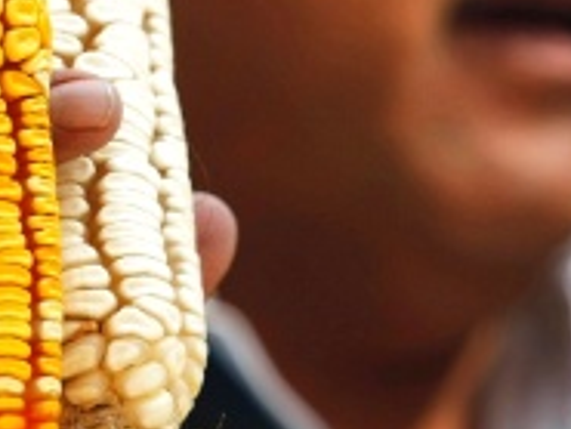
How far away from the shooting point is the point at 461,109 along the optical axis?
6.96ft

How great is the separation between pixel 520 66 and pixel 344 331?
0.22 meters

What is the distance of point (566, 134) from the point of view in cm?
216

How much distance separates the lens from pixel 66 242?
135 cm

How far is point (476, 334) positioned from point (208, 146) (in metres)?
0.55

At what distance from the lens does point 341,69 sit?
208 cm

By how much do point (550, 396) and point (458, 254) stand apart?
1.05 feet

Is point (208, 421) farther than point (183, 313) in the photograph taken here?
Yes

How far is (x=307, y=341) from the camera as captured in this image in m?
2.19

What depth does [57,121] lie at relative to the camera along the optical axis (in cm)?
134

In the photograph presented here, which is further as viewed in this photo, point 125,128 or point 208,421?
point 208,421

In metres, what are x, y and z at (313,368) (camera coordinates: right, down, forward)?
(0.02, 0.11, 2.22)

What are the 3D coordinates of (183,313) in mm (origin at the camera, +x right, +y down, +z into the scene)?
(-43, 42, 1366)

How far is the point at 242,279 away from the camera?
6.90 ft

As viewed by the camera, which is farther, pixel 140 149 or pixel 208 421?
pixel 208 421

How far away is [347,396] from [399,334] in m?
0.07

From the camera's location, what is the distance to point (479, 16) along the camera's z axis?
2.14 metres

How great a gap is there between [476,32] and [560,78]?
2.6 inches

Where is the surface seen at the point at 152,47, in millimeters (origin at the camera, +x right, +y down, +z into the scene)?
(-59, -74, 1433)

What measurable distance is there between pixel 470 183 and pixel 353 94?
0.10 metres

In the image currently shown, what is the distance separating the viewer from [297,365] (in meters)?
2.21
